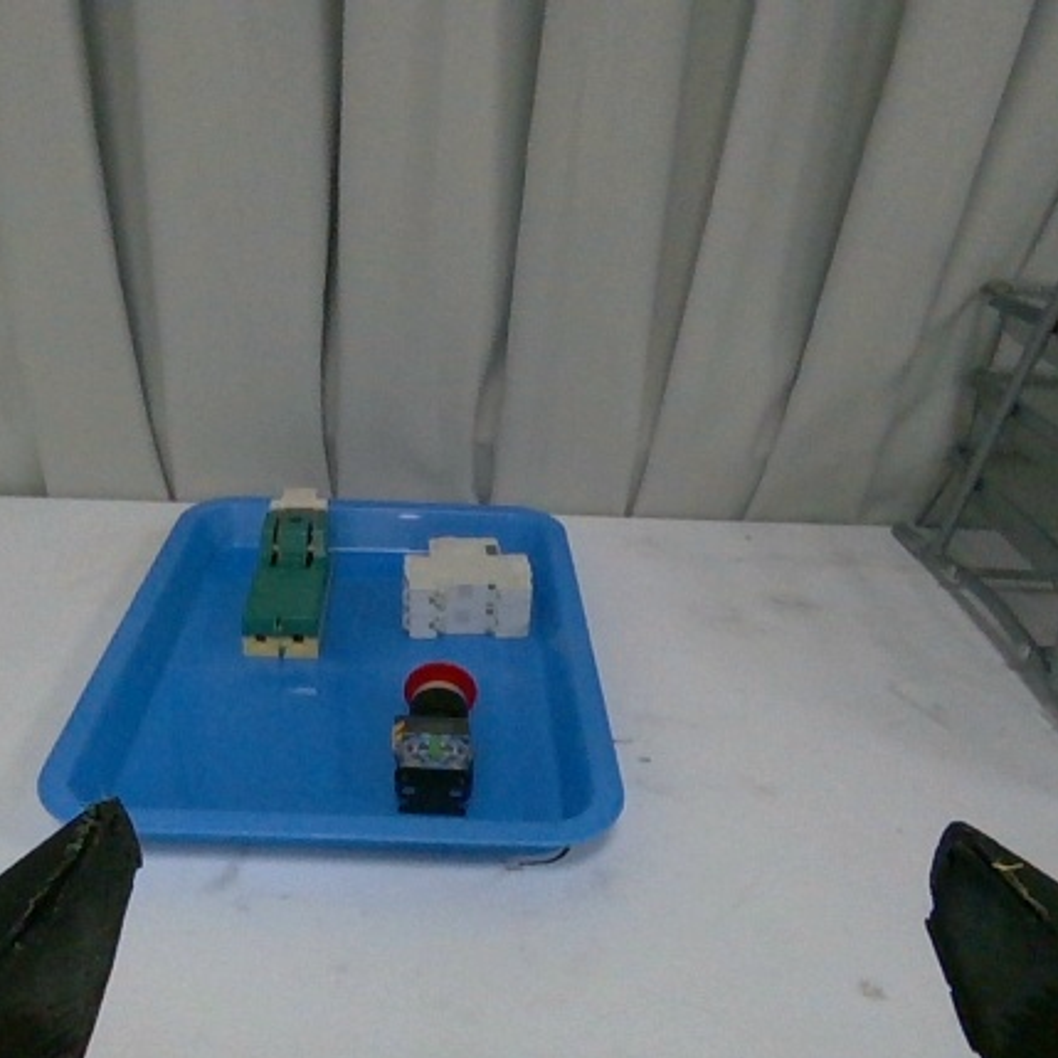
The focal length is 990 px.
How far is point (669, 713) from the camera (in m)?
0.548
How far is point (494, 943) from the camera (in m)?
0.409
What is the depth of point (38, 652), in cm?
58.4
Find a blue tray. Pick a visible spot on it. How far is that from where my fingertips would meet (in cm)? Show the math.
Where the fingertips would meet: pixel (514, 813), depth ~ 10.2 cm
Blue tray: pixel (223, 746), depth ~ 51.1 cm
Forward = object depth - fingertip depth = 51.1 - 10.2 = 40.9 cm
Right of the fingertips ~ -11.5 cm
Down from the fingertips ~ 5.1 cm
Total distance = sqrt(forward**2 + right**2 + down**2) = sqrt(40.9**2 + (-11.5)**2 + 5.1**2) = 42.8 cm
